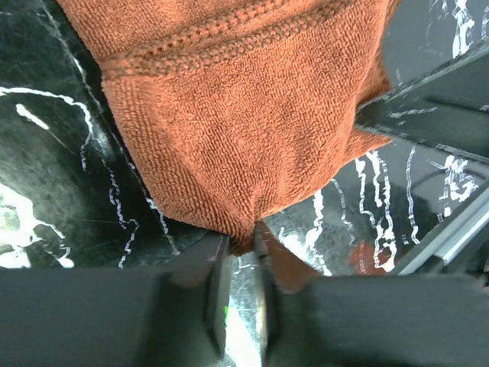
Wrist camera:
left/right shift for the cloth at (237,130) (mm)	left 2
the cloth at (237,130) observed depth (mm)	127
